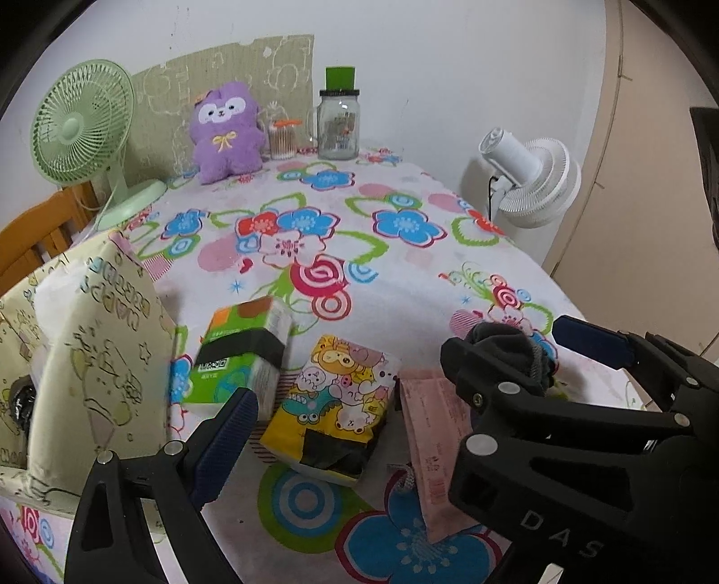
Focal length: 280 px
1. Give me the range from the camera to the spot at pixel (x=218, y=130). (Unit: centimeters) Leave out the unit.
35.4
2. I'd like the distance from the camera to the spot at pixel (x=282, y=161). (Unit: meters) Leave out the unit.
0.457
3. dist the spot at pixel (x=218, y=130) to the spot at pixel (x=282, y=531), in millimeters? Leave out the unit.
541
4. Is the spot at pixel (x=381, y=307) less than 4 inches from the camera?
No.
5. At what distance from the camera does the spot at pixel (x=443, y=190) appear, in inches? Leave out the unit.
15.0
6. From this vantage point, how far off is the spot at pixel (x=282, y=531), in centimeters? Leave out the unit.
10.4
